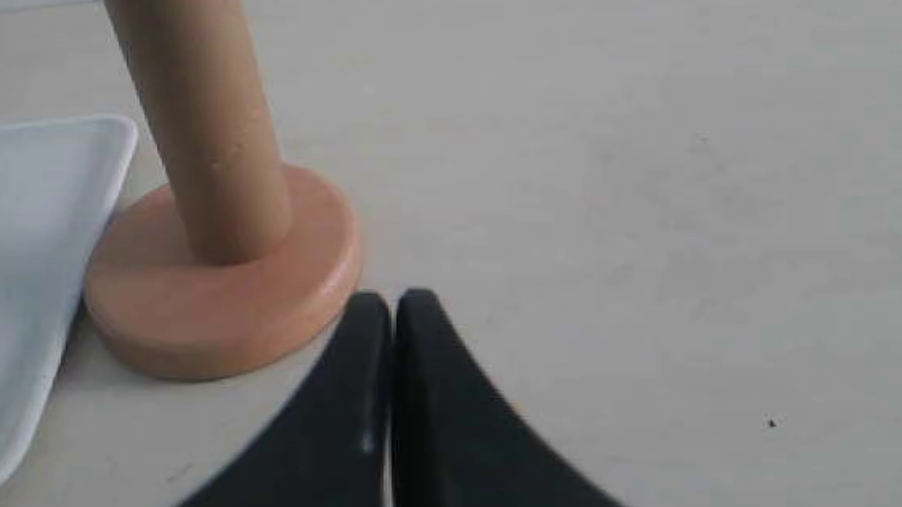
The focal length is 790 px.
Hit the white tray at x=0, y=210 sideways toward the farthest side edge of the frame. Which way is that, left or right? right
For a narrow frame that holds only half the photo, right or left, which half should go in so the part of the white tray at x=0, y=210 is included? left
